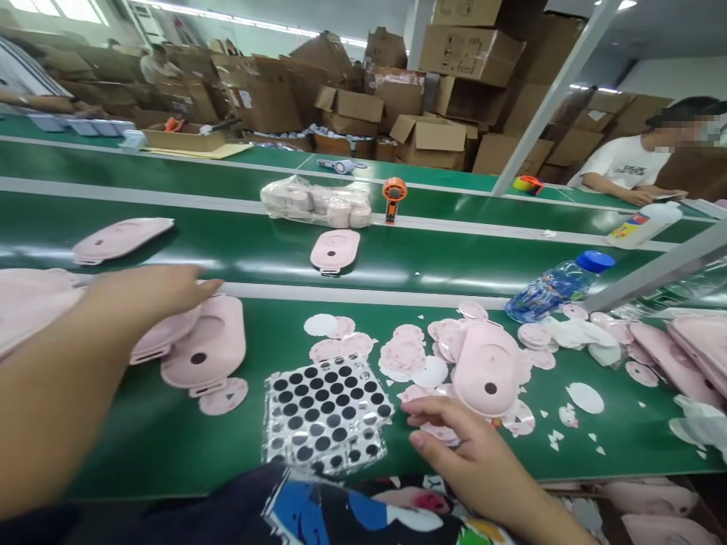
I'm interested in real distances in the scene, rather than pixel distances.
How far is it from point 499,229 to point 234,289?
72.6 cm

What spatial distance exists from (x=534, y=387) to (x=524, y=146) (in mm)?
956

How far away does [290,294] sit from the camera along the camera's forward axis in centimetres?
48.2

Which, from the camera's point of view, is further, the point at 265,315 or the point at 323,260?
the point at 323,260

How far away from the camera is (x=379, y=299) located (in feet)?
1.501

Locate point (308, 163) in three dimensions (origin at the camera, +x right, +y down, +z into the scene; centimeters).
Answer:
(-22.3, -61.0, 106.7)

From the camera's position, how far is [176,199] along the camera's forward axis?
67.7cm

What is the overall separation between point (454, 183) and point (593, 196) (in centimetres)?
77.3

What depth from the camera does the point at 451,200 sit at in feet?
6.284

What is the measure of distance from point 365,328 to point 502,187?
3.009ft

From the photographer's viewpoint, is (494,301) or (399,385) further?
(494,301)

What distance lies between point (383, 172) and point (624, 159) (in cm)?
130.8

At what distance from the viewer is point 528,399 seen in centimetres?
31.0

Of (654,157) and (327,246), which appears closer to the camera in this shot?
(327,246)

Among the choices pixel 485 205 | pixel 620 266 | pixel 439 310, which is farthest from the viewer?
pixel 485 205

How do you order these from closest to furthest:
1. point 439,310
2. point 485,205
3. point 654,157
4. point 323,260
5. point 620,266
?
point 439,310 < point 323,260 < point 620,266 < point 654,157 < point 485,205

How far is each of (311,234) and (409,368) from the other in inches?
21.33

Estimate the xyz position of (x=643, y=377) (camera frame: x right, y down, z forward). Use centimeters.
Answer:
(48.5, 24.3, 33.3)

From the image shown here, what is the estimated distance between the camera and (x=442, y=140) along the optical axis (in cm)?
146.9

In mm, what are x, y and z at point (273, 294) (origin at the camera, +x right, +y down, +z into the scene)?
(-161, 53, 479)

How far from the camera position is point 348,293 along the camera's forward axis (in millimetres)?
482

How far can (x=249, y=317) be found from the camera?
17.01 inches

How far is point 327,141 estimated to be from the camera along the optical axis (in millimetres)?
1985
